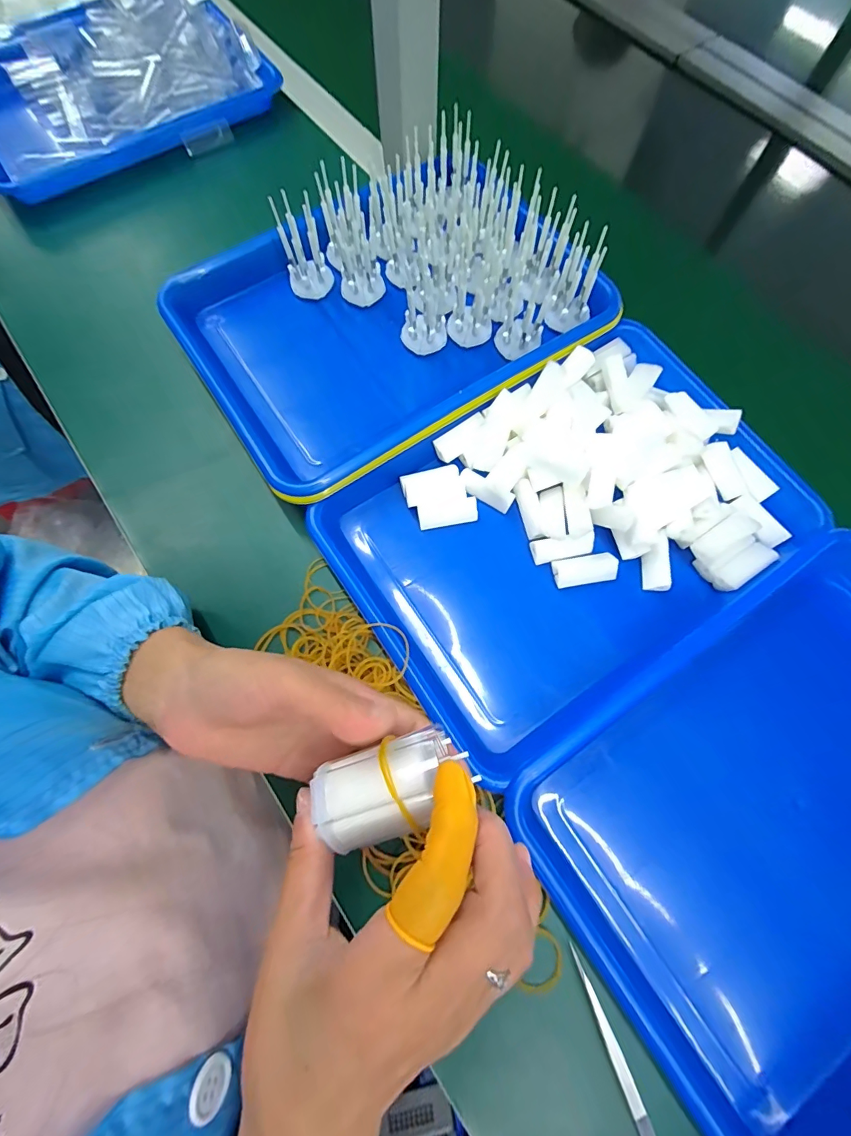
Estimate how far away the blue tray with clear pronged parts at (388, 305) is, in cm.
37.5
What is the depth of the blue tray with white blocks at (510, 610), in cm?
33.4
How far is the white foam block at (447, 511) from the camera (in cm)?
33.8
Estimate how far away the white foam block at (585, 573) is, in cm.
32.8
